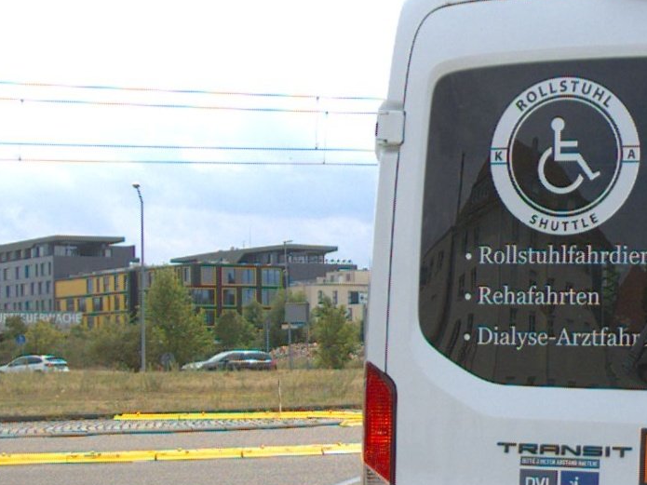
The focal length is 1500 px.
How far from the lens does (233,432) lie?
75.1ft

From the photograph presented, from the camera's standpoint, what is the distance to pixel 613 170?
3.82m

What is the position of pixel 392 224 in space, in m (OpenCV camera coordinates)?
(0.18, -0.05, 4.03)

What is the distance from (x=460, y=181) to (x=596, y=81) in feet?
1.48

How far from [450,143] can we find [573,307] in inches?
21.7

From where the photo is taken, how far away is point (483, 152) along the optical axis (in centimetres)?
412

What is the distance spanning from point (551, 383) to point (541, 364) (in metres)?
0.06

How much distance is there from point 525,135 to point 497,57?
0.23 m

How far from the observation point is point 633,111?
3880 millimetres

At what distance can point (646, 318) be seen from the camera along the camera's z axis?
383 cm

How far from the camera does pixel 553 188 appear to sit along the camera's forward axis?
3.92 m

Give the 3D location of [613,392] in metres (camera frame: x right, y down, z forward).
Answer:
(0.74, 0.36, 3.81)

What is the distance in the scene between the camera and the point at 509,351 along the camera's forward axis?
157 inches

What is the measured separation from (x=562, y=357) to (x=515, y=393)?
0.16 metres

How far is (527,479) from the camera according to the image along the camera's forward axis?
12.6 ft

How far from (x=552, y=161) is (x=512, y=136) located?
0.18m

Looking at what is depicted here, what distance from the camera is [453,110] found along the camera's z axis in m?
3.98

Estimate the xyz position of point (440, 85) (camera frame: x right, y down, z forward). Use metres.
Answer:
(0.31, -0.40, 4.03)
